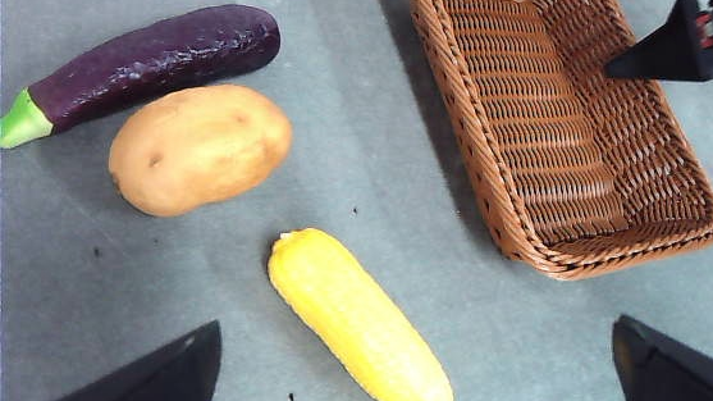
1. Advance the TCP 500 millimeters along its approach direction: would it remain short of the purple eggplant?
No
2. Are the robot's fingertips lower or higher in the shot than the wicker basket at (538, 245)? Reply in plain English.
The robot's fingertips are lower in the shot.
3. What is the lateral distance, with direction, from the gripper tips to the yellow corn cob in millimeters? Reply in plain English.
Lining my fingers up with the yellow corn cob takes a sideways move of 30 millimeters left.
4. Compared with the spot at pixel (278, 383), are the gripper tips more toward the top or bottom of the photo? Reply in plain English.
The gripper tips are closer to the top edge than the spot at pixel (278, 383).
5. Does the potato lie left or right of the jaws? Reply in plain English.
Aligning the TCP with the potato requires a shift to the left.
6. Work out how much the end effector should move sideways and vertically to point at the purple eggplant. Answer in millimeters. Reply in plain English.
Aligning the claw with the purple eggplant in the gripper's own frame takes 146 millimeters left and 39 millimeters up.
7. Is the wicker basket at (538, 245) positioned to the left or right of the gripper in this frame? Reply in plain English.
Measured against the claw, the wicker basket lies right.
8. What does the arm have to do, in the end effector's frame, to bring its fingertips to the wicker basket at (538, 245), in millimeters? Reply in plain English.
The hand-frame displacement from the fingertips to the wicker basket at (538, 245) is 71 millimeters right, 63 millimeters down and 203 millimeters forward.
